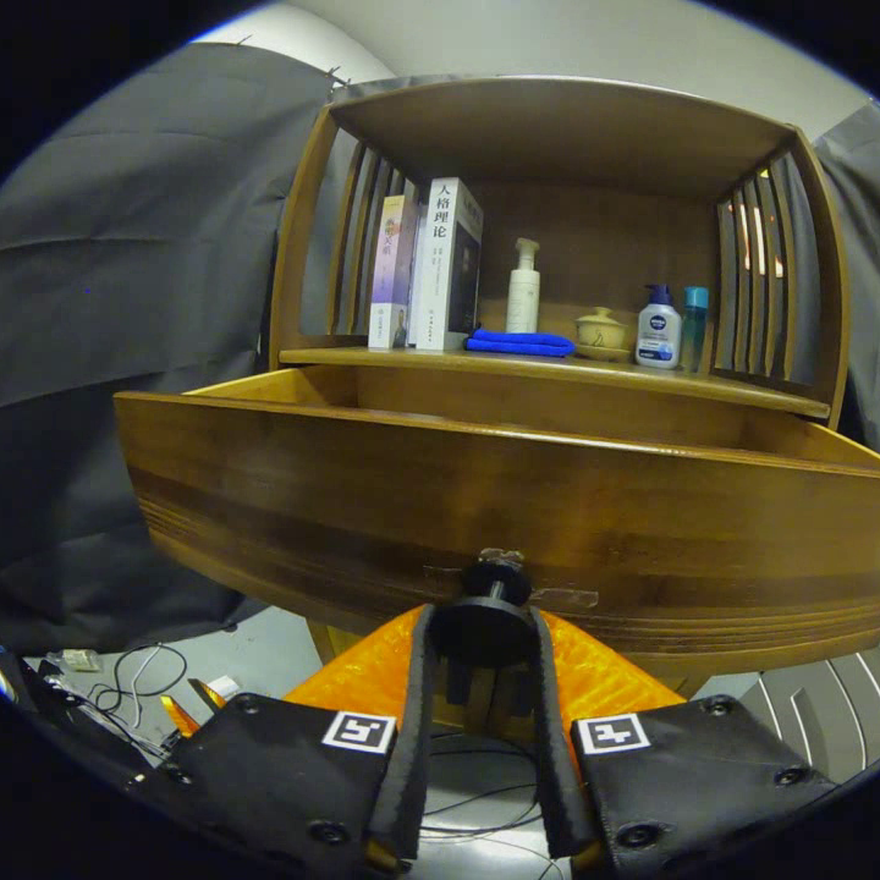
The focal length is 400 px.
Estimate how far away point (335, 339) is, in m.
0.46
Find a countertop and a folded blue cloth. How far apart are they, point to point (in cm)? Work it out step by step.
Countertop: at (751, 389), depth ~ 29.4 cm
Folded blue cloth: at (520, 344), depth ~ 48.2 cm
Gap in the image plane ~ 21.4 cm
Depth gap = 48.2 - 29.4 = 18.8 cm
Distance = sqrt(gap in the image plane**2 + depth gap**2) = sqrt(21.4**2 + 18.8**2) = 28.5 cm
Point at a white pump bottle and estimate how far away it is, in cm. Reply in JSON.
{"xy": [523, 287], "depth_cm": 51.6}
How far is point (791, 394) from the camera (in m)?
0.32
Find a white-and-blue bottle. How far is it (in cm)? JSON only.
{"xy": [659, 328], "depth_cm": 50.1}
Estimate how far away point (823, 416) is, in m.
0.26
